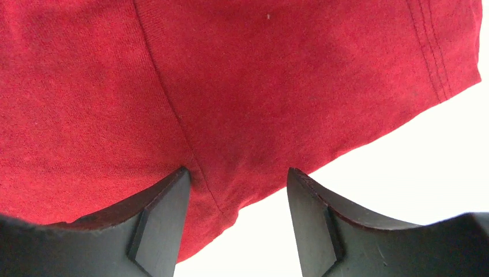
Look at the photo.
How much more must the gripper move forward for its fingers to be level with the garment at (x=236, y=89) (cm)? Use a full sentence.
Ignoring sideways offset, the garment at (x=236, y=89) is ahead of the fingertips along the approach axis by 1.7 cm.
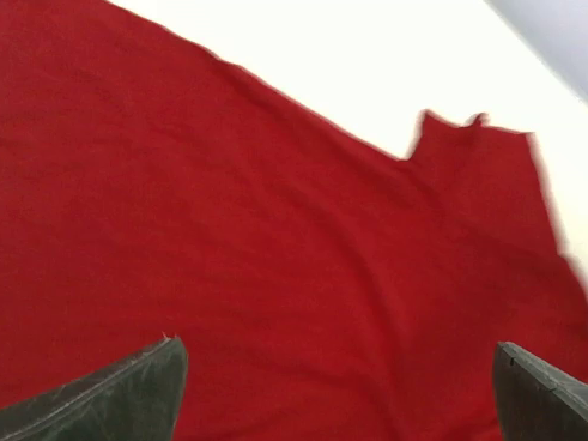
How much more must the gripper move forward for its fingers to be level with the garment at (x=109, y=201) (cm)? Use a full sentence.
Ignoring sideways offset, the garment at (x=109, y=201) is ahead of the fingertips along the approach axis by 20.1 cm.
